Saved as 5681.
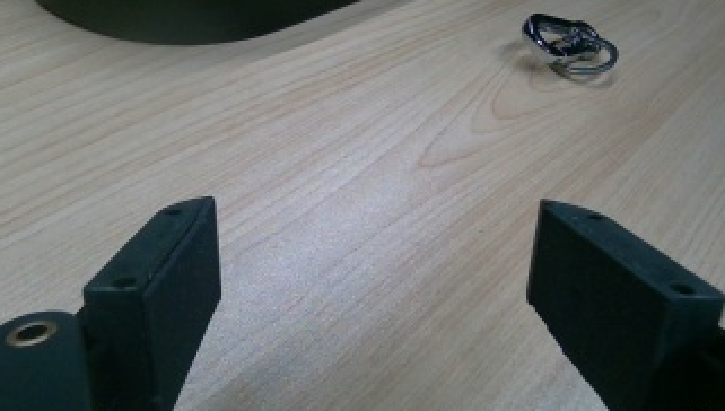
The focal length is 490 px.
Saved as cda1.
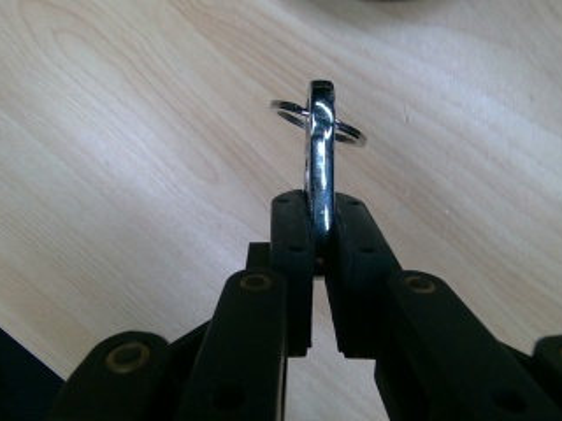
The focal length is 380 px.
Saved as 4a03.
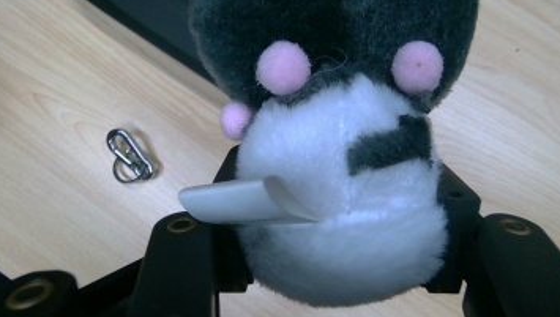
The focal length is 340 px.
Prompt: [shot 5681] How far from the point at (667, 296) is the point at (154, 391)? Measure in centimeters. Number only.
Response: 6.9

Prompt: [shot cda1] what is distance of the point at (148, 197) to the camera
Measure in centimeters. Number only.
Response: 18.6

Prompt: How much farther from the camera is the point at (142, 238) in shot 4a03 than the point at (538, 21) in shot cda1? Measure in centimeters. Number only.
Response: 12.3

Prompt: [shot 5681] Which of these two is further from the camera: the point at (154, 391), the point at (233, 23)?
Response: point at (233, 23)

